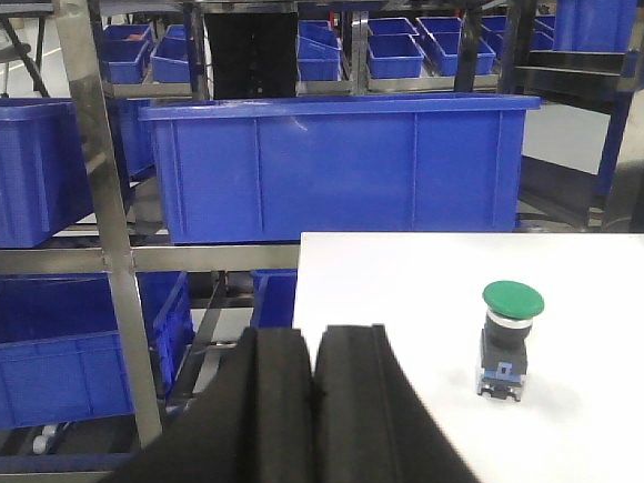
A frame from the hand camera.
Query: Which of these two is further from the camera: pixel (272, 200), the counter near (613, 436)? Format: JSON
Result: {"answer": "pixel (272, 200)"}
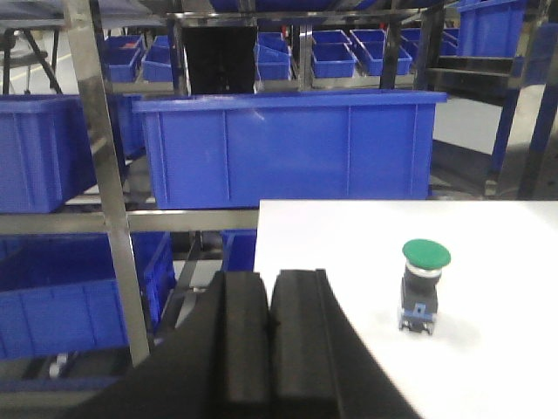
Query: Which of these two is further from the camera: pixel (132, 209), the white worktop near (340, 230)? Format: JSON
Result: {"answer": "pixel (132, 209)"}
